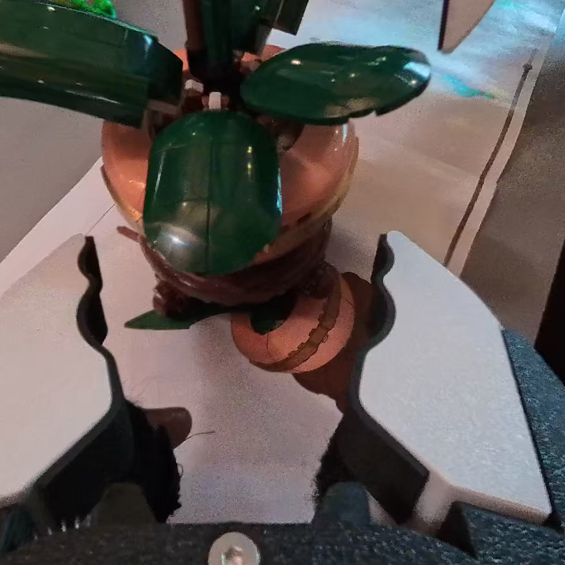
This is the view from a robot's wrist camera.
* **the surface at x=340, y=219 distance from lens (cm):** 19.9
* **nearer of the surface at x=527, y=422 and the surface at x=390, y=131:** surface at x=527, y=422
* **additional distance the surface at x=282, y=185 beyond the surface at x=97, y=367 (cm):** 4.1
